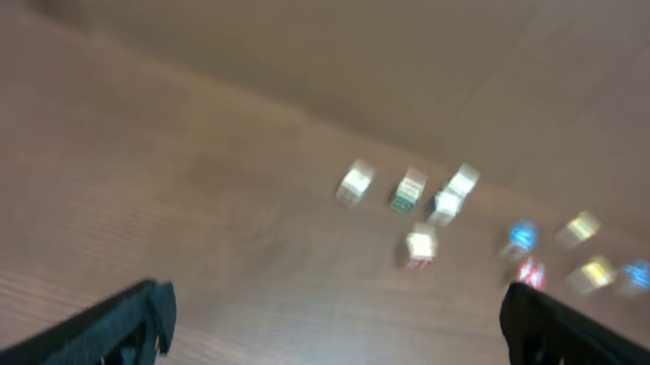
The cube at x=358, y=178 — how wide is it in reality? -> It's about 3.5 centimeters across.
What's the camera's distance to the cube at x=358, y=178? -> 44.5 centimeters or so.
